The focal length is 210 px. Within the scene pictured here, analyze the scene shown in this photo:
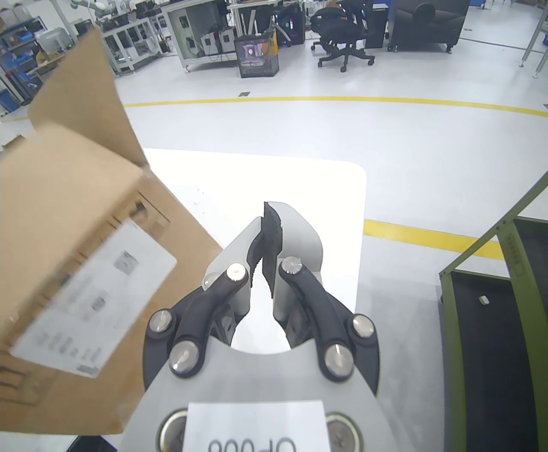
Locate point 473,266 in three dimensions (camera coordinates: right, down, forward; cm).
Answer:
(94.3, 21.3, 84.3)

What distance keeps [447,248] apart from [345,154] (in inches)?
32.69

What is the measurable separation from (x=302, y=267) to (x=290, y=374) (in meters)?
0.039

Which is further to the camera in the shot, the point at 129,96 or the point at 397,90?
the point at 129,96

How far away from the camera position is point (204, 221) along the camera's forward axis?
438 mm

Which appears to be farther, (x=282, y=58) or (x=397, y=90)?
(x=282, y=58)

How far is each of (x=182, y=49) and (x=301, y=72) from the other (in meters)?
1.971

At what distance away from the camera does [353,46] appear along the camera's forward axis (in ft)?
7.532

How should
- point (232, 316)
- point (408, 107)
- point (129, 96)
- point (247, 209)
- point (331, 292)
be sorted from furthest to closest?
point (129, 96) > point (408, 107) > point (247, 209) > point (331, 292) > point (232, 316)

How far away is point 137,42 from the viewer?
3746 millimetres

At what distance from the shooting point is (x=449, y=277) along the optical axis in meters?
0.722

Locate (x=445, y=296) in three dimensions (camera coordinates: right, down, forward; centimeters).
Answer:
(67.0, 28.7, 70.6)

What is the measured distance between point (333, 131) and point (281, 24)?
2607 millimetres

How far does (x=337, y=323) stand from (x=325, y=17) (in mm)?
3427

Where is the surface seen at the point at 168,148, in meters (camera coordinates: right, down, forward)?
(-0.872, -0.638, 1.850)

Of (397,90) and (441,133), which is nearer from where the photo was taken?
(441,133)

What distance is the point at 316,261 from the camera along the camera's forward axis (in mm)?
96

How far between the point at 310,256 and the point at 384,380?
0.918m

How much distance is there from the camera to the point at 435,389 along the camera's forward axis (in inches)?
25.14

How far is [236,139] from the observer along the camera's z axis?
1754 mm

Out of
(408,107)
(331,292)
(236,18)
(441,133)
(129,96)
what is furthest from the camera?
(129,96)

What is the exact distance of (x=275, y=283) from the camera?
8.9 cm

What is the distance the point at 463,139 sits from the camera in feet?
4.341
